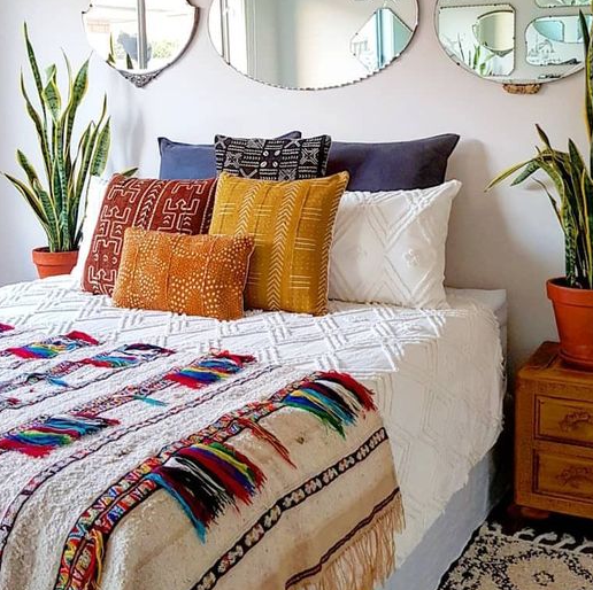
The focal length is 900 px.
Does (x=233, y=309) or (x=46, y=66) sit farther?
(x=46, y=66)

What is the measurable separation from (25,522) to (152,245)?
4.92 ft

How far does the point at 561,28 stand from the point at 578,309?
935 mm

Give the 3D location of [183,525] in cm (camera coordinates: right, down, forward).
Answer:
(-17, 34, 132)

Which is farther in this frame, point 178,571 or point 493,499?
point 493,499

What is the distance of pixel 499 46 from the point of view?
9.82 ft

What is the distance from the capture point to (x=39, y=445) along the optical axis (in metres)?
1.51

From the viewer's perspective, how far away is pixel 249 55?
343cm

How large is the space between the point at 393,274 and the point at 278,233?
379 mm

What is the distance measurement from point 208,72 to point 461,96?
1.02m

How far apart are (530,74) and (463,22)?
0.29 m

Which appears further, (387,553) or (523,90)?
(523,90)

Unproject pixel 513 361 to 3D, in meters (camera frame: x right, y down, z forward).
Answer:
(0.75, 0.23, 3.14)

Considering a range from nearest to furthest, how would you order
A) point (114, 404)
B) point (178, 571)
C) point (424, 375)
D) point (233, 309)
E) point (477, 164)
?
point (178, 571)
point (114, 404)
point (424, 375)
point (233, 309)
point (477, 164)

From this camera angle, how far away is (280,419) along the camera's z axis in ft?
5.50

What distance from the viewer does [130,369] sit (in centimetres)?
203

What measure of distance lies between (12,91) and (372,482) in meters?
2.99

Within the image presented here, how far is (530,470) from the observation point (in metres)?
2.68

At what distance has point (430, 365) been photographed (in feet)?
7.41

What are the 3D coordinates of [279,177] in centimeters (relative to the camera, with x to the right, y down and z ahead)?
(-5, -38, 293)

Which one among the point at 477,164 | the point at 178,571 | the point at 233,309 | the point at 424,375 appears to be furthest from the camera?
the point at 477,164

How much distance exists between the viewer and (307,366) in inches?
81.4

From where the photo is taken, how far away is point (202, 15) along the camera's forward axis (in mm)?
3527
